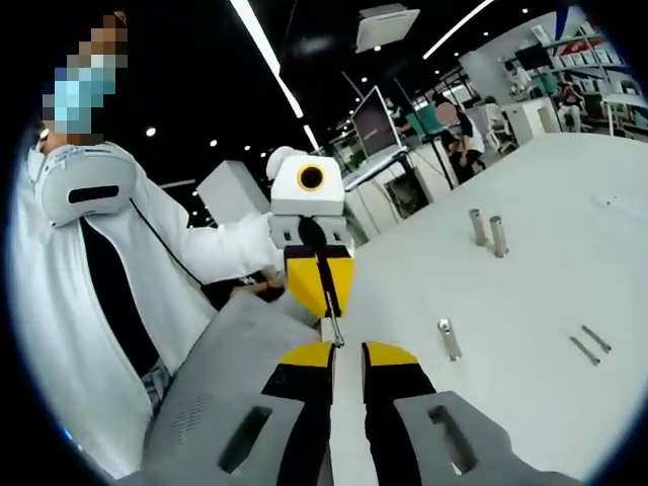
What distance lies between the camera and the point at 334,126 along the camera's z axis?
449.3 cm

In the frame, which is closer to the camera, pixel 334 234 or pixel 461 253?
pixel 334 234

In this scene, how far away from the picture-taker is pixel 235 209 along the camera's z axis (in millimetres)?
4011

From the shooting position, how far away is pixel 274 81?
245.0 centimetres

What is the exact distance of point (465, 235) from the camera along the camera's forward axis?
1.222 ft

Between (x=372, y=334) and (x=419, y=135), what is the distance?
1975 mm

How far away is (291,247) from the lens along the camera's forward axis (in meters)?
0.173

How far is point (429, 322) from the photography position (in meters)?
0.259

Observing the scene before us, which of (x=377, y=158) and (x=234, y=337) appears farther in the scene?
(x=377, y=158)

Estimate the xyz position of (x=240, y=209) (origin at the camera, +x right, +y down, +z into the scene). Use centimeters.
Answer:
(-197.2, -78.8, 403.0)

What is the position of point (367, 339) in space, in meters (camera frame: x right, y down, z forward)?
(0.045, 0.137, 0.297)

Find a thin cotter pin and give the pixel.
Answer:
(329, 310)

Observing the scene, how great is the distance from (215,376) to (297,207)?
23.4 centimetres

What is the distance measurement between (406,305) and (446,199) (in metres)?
0.403

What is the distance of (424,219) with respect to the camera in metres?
0.541

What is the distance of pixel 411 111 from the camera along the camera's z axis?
157.3 centimetres

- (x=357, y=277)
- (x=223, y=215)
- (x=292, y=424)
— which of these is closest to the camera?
(x=292, y=424)

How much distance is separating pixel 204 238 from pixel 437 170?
2086 mm
